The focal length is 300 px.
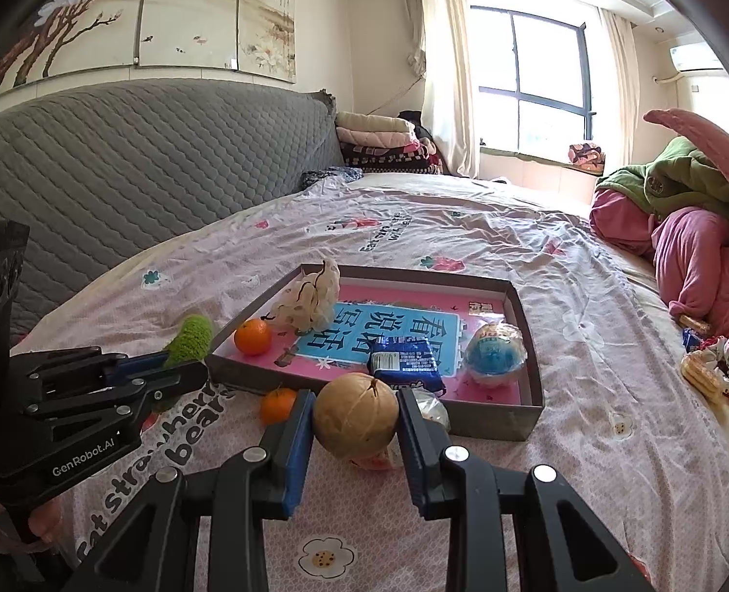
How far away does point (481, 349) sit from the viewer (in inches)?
8.58

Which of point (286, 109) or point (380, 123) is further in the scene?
point (380, 123)

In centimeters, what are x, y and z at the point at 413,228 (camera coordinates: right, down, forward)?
(11.0, -15.3, 65.2)

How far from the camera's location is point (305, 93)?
1.723 m

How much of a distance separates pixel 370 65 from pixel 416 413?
10.284 ft

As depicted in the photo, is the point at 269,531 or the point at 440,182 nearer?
the point at 269,531

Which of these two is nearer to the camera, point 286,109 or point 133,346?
point 133,346

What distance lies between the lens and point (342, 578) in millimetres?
112

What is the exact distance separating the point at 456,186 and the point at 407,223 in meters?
0.802

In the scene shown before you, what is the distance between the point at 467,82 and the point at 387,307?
263.8 cm

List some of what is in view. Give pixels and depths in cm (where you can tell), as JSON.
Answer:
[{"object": "round tan fruit", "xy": [355, 416], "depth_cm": 9.5}, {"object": "cream mesh bag", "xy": [311, 297]}, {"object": "shallow brown tray", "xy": [528, 331], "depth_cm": 26.0}, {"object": "grey quilted headboard", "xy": [117, 166]}, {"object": "wrapped blue ball", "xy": [496, 355], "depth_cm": 21.0}, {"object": "blue snack packet", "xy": [406, 365], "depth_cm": 23.6}]

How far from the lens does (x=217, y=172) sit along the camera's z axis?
89.5cm

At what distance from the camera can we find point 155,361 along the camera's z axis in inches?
5.74

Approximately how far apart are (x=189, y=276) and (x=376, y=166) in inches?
65.85

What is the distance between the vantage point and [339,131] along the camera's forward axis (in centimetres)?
178.0

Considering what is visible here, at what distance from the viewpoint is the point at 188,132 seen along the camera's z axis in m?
0.748

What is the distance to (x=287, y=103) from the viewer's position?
1.271 m

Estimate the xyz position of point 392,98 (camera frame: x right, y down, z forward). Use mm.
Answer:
(270, -1863, 2350)
